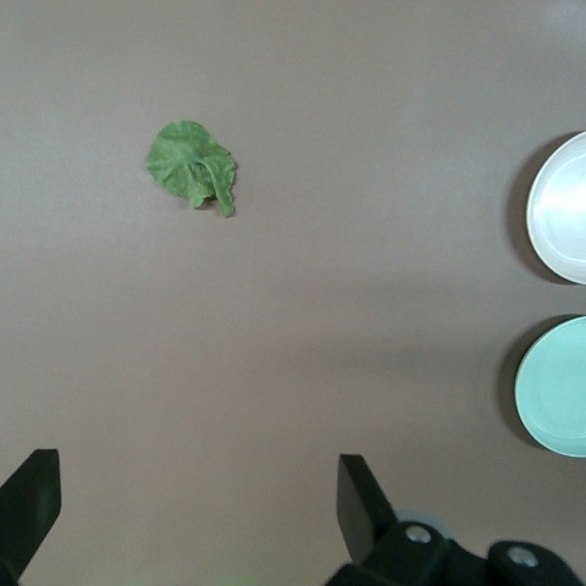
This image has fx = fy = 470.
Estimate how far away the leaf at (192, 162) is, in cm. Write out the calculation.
Physical size ~ 11.5 cm
Endpoints: (155, 139), (230, 187)
Size in pixels = sqrt((230 - 155)**2 + (187 - 139)**2) = 89 px
Depth = focal length * physical size / size in pixels = 470 * 11.5 / 89 = 60.7 cm
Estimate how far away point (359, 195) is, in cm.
61.5
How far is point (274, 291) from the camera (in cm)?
63.5
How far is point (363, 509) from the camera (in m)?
0.12
